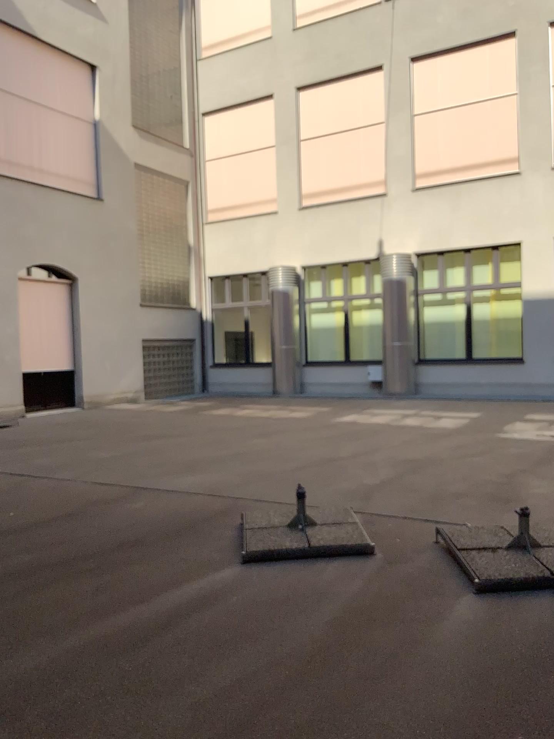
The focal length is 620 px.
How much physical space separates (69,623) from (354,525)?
205 cm

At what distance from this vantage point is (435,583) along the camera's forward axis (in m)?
3.56

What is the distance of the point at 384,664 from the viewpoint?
2.73 m

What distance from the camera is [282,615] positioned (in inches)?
128

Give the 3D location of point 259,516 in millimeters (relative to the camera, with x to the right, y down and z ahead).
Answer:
(-145, 1169, 4875)

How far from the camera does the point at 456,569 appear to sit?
373cm

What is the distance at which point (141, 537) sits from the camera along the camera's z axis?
14.9ft

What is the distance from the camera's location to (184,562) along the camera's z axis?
4.05m

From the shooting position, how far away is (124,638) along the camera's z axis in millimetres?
3068

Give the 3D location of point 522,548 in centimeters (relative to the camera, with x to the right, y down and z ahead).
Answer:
(145, 108, 371)

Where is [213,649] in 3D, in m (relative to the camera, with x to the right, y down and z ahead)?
(-0.30, 1.32, 2.92)

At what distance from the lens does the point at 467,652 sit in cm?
280

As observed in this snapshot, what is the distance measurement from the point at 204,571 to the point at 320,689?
58.2 inches

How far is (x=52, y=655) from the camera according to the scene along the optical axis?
2.94m
